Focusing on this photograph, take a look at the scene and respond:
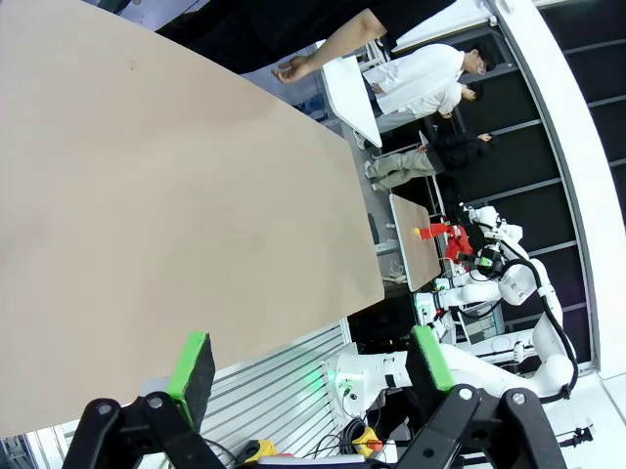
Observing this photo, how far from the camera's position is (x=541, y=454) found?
7.1 centimetres

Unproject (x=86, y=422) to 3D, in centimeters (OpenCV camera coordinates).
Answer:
(-7.2, 5.8, 8.6)

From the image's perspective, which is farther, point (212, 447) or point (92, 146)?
point (212, 447)

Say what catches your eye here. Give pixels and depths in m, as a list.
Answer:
- beige table (148,195): 0.463 m

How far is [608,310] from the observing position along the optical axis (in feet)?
11.14

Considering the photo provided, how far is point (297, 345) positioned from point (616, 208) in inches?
186.18

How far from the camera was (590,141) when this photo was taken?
3538mm

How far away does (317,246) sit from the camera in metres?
0.87

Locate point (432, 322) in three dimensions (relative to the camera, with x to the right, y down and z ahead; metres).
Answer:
(0.791, 0.542, 2.190)

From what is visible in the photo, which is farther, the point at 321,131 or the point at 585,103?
the point at 585,103

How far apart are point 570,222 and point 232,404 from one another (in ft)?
16.06

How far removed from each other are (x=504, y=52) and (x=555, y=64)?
2.633 ft

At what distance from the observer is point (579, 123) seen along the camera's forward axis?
141.61 inches

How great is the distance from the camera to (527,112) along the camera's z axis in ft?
13.39

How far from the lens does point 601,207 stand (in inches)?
137.51

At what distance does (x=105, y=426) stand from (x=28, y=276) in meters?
0.31

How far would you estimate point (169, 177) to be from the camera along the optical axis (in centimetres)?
50.7

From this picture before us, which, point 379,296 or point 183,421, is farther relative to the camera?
point 379,296
